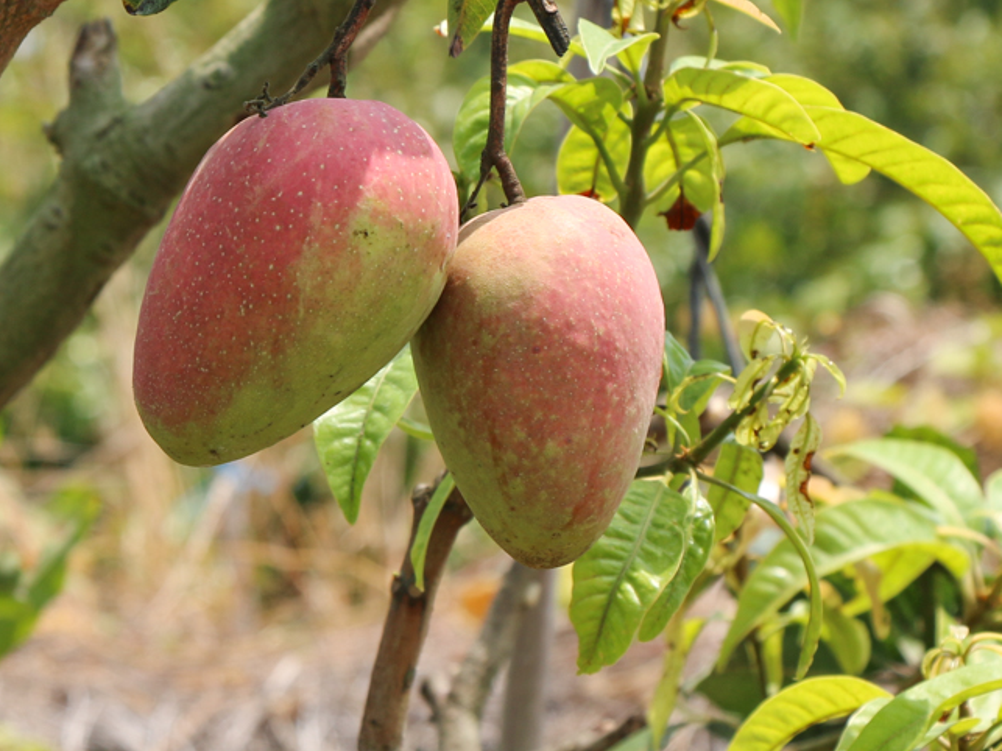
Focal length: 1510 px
* **estimated width of the mango at 544,371:** 7 centimeters
* **the mango at 544,371 overall length:** 11 centimeters
